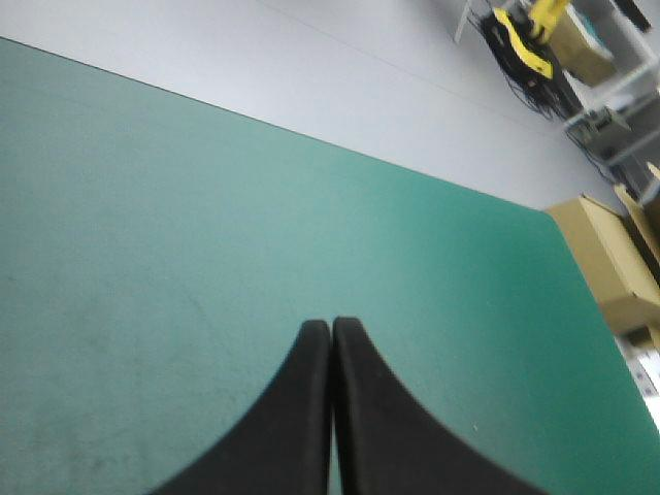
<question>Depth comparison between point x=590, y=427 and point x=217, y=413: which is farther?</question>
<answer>point x=590, y=427</answer>
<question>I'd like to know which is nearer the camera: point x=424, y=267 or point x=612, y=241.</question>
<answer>point x=424, y=267</answer>
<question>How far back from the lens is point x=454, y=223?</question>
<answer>76.8cm</answer>
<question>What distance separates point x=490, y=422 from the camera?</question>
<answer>59.6cm</answer>
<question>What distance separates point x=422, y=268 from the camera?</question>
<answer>66.4cm</answer>
